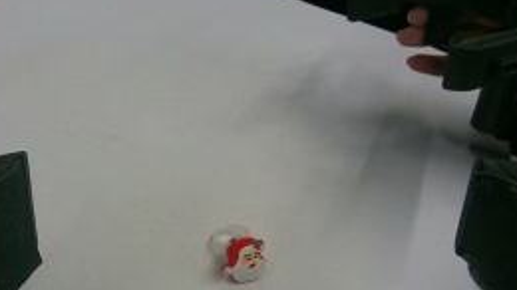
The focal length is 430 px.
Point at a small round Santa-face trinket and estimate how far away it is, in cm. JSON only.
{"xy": [235, 247], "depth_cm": 20.6}
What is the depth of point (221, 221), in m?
0.24
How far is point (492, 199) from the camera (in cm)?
7.6
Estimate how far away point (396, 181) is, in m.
0.30
